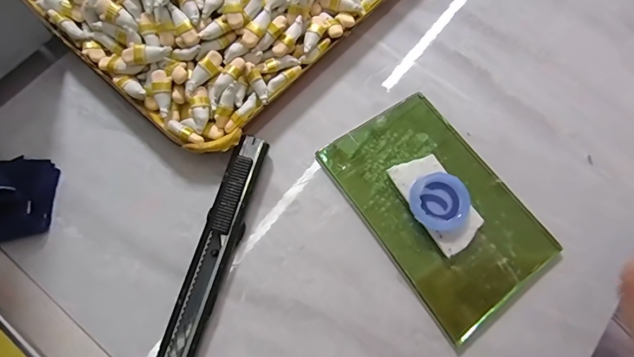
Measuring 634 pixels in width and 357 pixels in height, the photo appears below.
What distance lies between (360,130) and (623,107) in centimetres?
14.5

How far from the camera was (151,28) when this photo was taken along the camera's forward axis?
18.2 centimetres

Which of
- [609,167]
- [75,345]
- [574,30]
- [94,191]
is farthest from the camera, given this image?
[574,30]

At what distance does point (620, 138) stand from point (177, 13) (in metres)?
0.233

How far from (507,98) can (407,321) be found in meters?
0.127

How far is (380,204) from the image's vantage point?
187 millimetres

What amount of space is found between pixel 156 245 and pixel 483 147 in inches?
6.50

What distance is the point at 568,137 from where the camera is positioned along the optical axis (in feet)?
0.680

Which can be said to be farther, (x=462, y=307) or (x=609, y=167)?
(x=609, y=167)

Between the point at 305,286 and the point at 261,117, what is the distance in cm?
8.4

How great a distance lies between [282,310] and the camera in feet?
0.575

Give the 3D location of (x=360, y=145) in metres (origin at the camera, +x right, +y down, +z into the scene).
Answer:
(0.021, -0.017, 0.194)

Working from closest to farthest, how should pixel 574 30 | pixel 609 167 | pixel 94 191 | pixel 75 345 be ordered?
pixel 75 345 → pixel 94 191 → pixel 609 167 → pixel 574 30

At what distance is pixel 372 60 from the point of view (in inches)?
8.27

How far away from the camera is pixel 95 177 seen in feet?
0.600

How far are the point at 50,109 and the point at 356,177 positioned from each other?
0.154m

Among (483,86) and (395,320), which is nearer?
(395,320)

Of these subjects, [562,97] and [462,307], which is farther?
[562,97]

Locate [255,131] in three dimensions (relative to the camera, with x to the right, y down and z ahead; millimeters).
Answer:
(-30, -23, 194)

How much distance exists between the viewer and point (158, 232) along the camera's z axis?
0.589 feet

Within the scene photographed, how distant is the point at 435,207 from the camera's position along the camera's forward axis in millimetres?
185

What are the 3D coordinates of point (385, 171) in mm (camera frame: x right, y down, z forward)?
(33, -4, 190)

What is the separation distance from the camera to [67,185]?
0.592 feet
